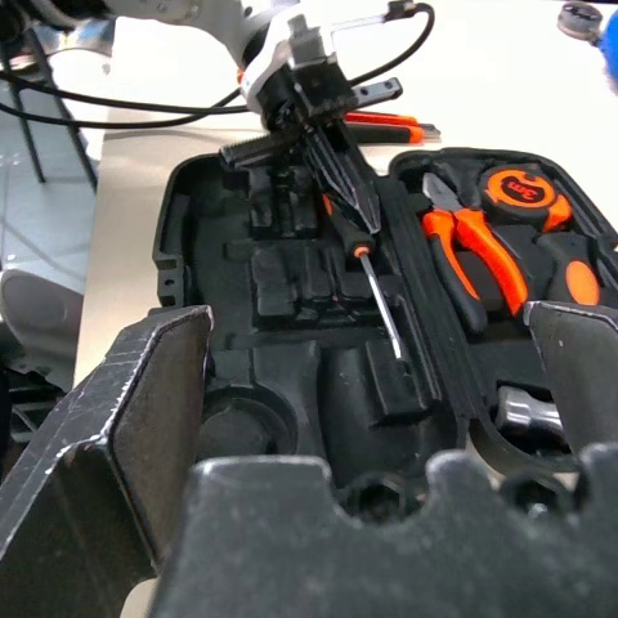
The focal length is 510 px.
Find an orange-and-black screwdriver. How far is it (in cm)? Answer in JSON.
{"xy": [358, 243], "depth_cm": 29.7}
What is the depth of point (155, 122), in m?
0.39
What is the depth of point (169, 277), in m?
0.26
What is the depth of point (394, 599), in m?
0.04
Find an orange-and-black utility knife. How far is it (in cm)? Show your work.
Pixel: (518, 193)
Opposite edges: (480, 188), (570, 204)
Span in the image = sqrt((570 - 480)**2 + (204 - 188)**2) = 91 px
True span ~ 6.2 cm
Distance from the camera = focal length * true span / span in the image = 510 * 6.2 / 91 = 34.7 cm
